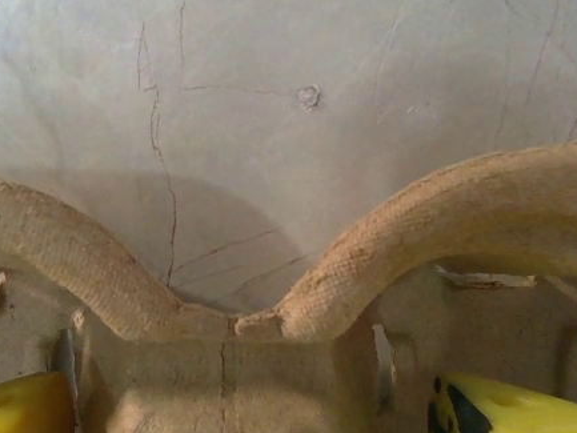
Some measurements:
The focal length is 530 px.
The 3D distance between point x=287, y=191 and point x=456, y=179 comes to 1.8 inches.
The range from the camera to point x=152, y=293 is 2.6 inches.
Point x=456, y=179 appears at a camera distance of 2.6 inches.
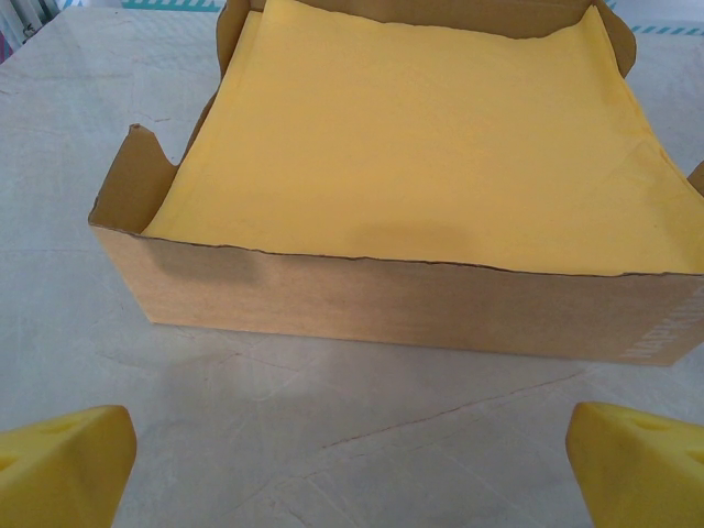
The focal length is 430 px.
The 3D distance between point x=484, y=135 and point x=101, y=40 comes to 11.8 inches.
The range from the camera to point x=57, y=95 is 10.8 inches.
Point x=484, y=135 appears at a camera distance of 8.0 inches.
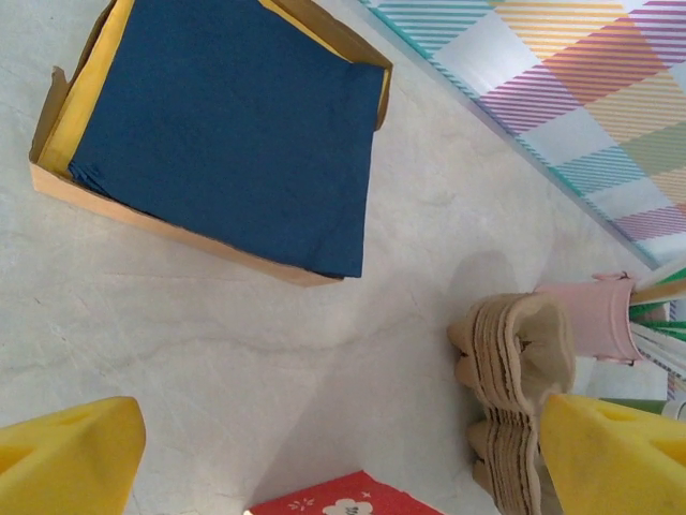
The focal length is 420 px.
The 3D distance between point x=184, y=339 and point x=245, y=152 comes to 5.6 inches.
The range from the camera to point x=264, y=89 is 12.8 inches.
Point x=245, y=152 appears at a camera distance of 12.1 inches.
